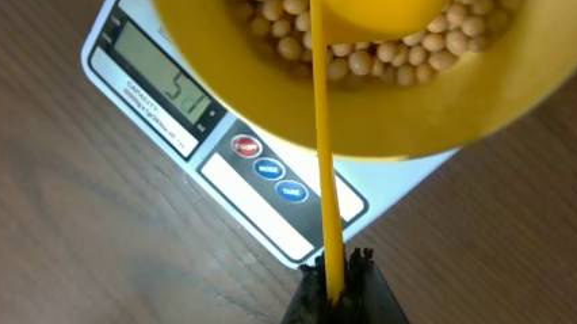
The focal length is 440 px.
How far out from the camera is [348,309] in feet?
0.237

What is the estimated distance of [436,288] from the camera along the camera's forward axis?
8.43 inches

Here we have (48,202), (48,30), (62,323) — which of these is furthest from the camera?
(62,323)

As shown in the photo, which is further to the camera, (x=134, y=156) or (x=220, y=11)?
(x=134, y=156)

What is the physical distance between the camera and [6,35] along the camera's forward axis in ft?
0.802

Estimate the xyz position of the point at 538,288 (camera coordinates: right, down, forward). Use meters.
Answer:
(0.117, 0.059, 0.197)

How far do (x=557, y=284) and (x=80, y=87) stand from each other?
0.256 meters

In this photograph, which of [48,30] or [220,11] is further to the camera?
[48,30]

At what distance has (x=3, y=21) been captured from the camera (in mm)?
242

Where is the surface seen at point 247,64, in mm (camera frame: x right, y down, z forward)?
(-12, -29, 133)

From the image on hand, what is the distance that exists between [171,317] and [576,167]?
0.777 ft

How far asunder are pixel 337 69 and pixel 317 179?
6.5cm

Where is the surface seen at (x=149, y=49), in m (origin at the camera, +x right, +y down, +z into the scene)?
(-0.061, -0.050, 0.198)

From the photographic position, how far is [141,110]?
21.4 cm

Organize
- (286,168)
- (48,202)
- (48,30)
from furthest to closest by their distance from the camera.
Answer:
(48,202) → (48,30) → (286,168)

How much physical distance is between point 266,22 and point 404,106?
50 mm

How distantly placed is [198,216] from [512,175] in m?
0.160

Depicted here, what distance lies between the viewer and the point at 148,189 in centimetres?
25.0

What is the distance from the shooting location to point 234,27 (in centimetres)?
13.5

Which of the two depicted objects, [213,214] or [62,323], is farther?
[62,323]

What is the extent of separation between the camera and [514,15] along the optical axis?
12.4 centimetres

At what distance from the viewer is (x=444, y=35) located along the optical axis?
0.134 m

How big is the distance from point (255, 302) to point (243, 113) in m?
0.162
